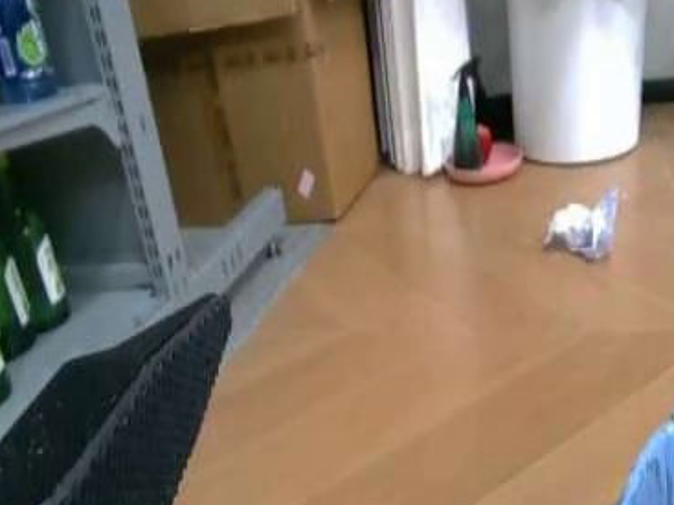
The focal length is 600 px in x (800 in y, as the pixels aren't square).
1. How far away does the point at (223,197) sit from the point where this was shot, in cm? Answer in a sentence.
The camera sees the point at (223,197) at a depth of 159.8 cm.
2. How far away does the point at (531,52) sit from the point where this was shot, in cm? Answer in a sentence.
The camera sees the point at (531,52) at a depth of 151.8 cm.
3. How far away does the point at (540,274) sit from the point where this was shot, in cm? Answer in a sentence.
The camera sees the point at (540,274) at a depth of 106.8 cm.
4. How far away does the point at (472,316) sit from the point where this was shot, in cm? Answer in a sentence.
The camera sees the point at (472,316) at a depth of 99.3 cm.
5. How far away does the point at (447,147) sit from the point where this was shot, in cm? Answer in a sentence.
The camera sees the point at (447,147) at a depth of 164.1 cm.
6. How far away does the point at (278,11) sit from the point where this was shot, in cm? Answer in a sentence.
The camera sees the point at (278,11) at a depth of 137.2 cm.
